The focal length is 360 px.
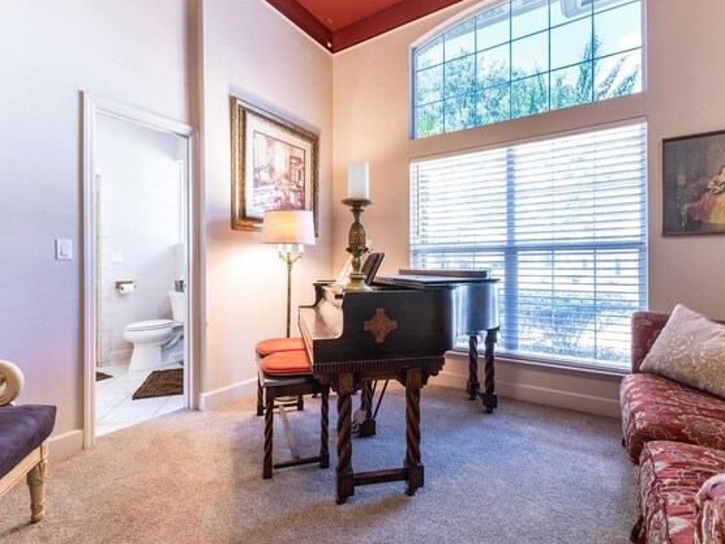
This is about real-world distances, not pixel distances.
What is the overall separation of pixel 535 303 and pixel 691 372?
50.7 inches

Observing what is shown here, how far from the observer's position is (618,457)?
6.67 ft

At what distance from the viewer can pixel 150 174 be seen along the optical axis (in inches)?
172

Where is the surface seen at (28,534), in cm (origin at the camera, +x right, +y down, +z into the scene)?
(-135, 106, 147)

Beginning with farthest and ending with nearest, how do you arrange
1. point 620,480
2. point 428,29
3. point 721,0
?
point 428,29
point 721,0
point 620,480

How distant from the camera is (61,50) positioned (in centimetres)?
207

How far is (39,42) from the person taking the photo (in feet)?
6.50

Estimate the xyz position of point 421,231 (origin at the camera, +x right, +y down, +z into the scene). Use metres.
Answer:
(0.57, -0.39, 3.50)

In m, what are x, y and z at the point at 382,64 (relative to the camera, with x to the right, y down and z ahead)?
(0.20, -2.10, 3.66)

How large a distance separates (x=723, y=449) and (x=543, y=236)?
186 centimetres

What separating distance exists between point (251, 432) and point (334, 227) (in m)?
2.28

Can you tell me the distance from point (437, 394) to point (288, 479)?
1638 mm

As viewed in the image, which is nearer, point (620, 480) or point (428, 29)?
point (620, 480)

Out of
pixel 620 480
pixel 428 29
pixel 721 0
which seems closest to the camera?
pixel 620 480

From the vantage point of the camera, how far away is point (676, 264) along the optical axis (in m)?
2.42

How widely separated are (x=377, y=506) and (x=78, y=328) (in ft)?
6.42

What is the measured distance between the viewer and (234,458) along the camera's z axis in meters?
2.05

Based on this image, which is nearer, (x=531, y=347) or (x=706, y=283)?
(x=706, y=283)

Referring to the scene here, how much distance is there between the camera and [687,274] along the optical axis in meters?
2.39

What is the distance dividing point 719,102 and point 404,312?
98.8 inches

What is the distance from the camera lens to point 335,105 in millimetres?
3975

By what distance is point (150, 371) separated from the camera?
148 inches

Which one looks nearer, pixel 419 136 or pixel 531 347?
pixel 531 347
